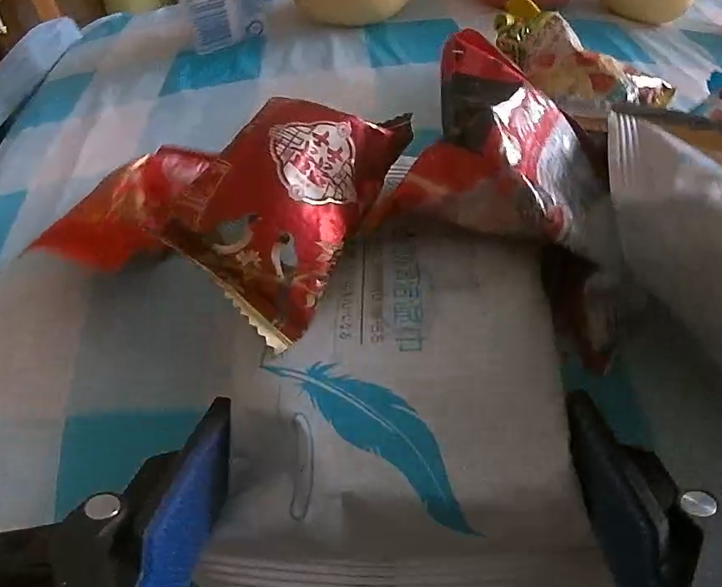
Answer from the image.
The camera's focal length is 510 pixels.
does the camera sit more than 6.1 cm from the white wipes pack at [400, 392]
Yes or no?
yes
For this image, determine the depth of the spot at [184, 396].
13.7 cm
Between the spot at [508, 572] and the white wipes pack at [400, 392], what's the distance?
4.4 cm
For this image, is the camera closer to the spot at [569, 324] or not, when compared with the spot at [94, 286]? Yes or no?
yes
Measure how far the spot at [184, 396] and the spot at [444, 32] are from each other.
23.4 cm
Checking: how far is the spot at [94, 286] from the spot at [569, 324]?
15.5 cm
